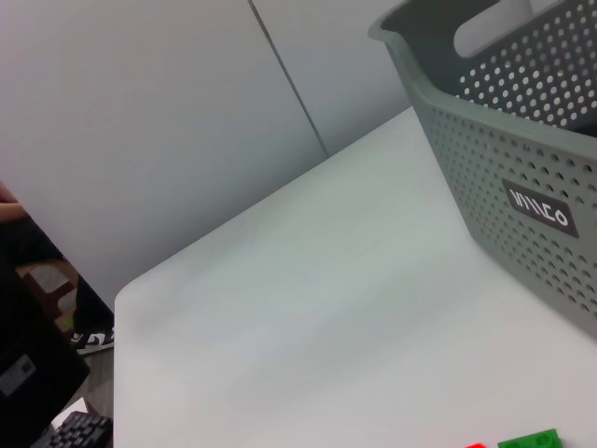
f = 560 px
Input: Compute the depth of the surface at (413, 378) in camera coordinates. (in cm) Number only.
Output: 38.6
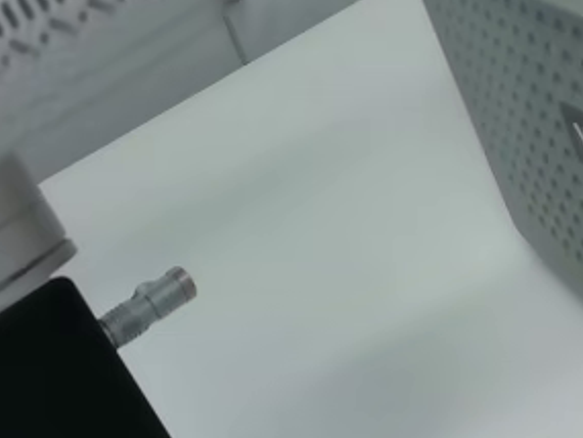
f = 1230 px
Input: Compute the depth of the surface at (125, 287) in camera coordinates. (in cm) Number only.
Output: 62.5
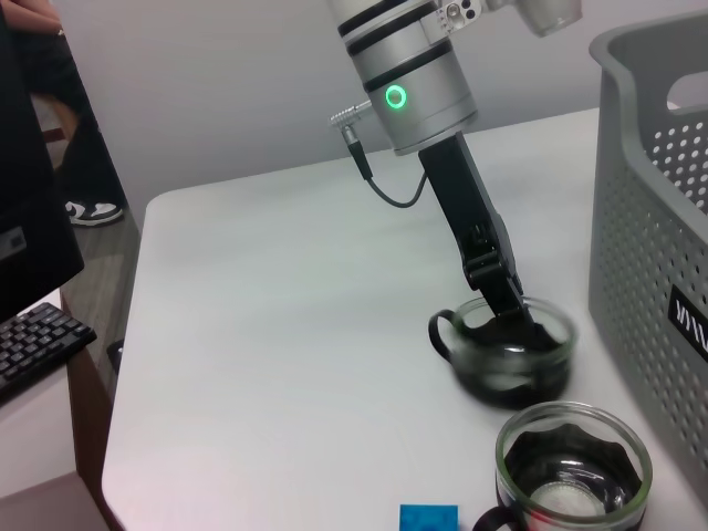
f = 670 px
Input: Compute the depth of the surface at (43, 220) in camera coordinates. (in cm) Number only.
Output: 75.5
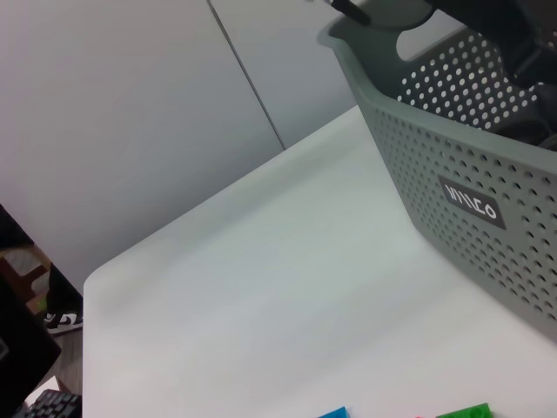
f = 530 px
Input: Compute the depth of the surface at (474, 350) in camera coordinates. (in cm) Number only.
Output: 35.3
